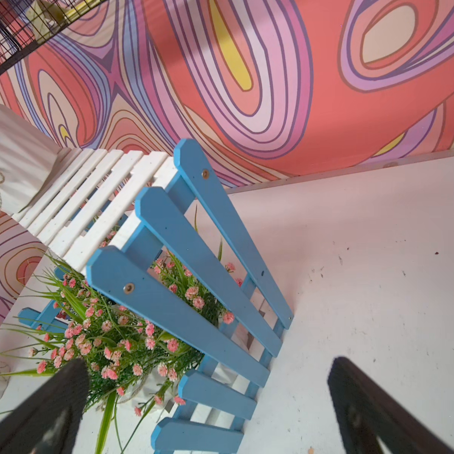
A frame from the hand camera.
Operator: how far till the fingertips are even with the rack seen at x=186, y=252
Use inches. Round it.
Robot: 3 in.
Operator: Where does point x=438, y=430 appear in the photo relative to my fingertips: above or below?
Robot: Below.
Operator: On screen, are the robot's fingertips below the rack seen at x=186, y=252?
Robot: Yes.
